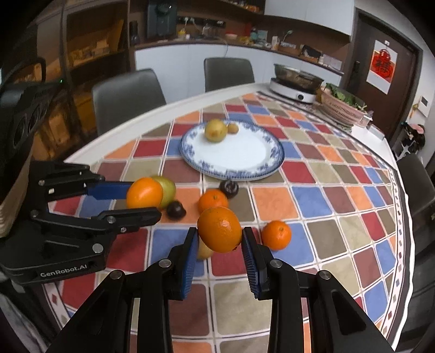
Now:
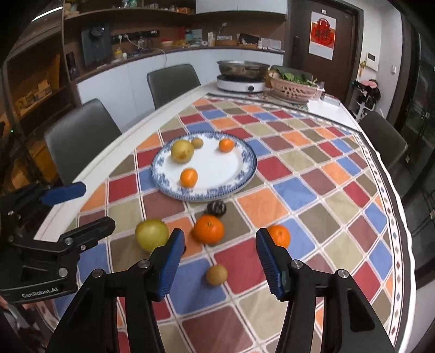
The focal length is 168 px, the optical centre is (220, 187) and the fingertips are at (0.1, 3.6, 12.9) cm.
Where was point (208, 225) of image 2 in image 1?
[214, 198]
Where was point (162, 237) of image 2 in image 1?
[167, 195]
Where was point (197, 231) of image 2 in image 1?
[201, 201]
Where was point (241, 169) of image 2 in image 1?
[266, 162]
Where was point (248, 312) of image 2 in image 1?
[218, 299]
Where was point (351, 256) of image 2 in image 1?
[347, 284]
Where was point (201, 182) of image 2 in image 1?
[223, 161]
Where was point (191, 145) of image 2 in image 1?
[226, 128]
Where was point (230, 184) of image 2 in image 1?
[250, 171]
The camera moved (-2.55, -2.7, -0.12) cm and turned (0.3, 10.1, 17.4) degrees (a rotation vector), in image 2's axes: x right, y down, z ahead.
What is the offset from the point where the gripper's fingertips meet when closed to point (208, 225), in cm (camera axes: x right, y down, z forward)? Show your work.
In image 1: (214, 198)
Lens distortion: small
Without the rotation = (214, 198) rotated by (-0.3, -10.1, -17.4) degrees = (188, 205)
Parallax in x = 188 - 208 = -20 px
Pixels from centre = 188 - 220 = -32 px
Depth = (focal length · move right - pixels from centre · move ahead) / parallax = (168 · (-2.55) - (-32) · (-0.12)) / (-20) = (-428.4 - 3.84) / (-20) = -432.24 / (-20) = 21.6 cm
Right of the camera = (x - centre x) · depth / focal length = (208 - 220) · 21.6 / 168 = -1.5 cm
Down from the camera = (y - centre y) · depth / focal length = (225 - 187) · 21.6 / 168 = 4.9 cm
Offset = (right, down, depth) - fingertips = (-1.5, 4.9, 21.6) - (0.1, 3.6, 12.9) = (-1.6, 1.3, 8.7) cm
If I closed now, would that point be between the fingertips? no
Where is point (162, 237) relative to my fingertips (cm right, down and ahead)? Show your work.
In image 1: (167, 195)
Lens distortion: too large to triangulate
Estimated depth ≈ 20.1 cm
Right of the camera ≈ -7.4 cm
Down from the camera ≈ 6.5 cm
Offset = (right, down, depth) - fingertips = (-7.4, 6.5, 20.1) - (0.1, 3.6, 12.9) = (-7.5, 2.9, 7.2) cm
If I closed now, would that point be between the fingertips? no
